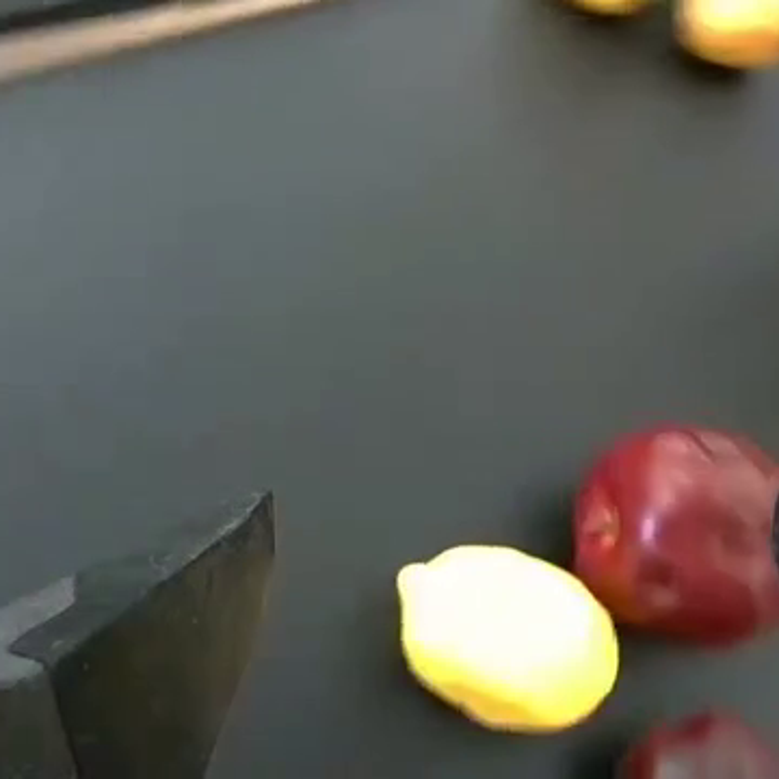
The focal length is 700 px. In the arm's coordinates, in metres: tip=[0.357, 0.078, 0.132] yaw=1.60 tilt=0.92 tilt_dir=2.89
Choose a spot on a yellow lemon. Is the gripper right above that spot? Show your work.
Yellow lemon: at (509, 639)
Spot straight below the gripper: (350, 661)
Error right in the image ≈ 0.035 m
Error up in the image ≈ 0.001 m
Image right, in the arm's axes = (cos(yaw), sin(yaw)) = (cos(1.60), sin(1.60)) = (-0.029, 1.000)
Image up, in the arm's axes = (-sin(yaw), cos(yaw)) = (-1.000, -0.029)
Move = error right × image right + error up × image up = 0.035 × (-0.029, 1.000) + 0.001 × (-1.000, -0.029) = (-0.002, 0.035) m
Goal = tip + move = (0.357, 0.078) + (-0.002, 0.035) = (0.355, 0.113) m
Length of the move = √((-0.002)² + 0.035²) = 0.035 m
Lined up (within 0.02 m)? 0.035 ≥ 0.02, so no
